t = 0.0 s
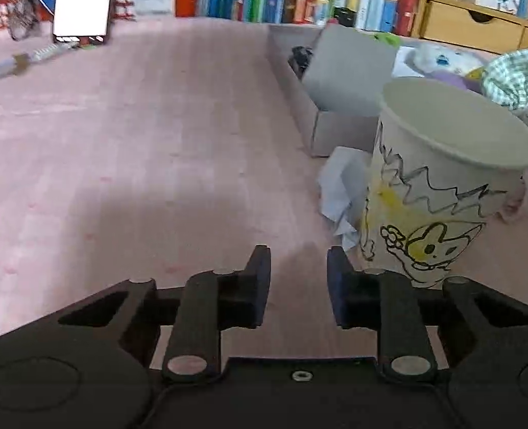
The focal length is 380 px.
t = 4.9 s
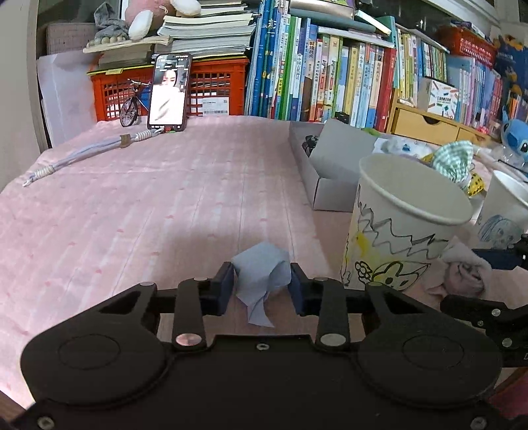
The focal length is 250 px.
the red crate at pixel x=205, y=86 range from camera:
47 cm
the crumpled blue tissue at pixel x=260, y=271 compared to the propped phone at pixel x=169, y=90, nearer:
the crumpled blue tissue
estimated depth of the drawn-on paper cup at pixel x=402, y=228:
10 cm
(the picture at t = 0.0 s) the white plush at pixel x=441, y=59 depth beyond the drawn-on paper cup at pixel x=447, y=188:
25 cm
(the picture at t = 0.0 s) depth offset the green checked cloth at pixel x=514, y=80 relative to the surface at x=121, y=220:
7 cm
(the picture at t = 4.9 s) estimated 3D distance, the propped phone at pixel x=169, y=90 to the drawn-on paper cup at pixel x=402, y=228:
45 cm
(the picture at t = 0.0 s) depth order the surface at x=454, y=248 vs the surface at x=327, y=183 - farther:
the surface at x=327, y=183
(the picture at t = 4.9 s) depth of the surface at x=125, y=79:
43 cm
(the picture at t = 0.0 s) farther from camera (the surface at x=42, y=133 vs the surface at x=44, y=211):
the surface at x=42, y=133
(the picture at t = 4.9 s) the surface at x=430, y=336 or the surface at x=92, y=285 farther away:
the surface at x=92, y=285
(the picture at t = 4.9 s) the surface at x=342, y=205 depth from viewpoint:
23 cm
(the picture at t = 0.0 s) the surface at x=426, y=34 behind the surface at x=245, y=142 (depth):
28 cm
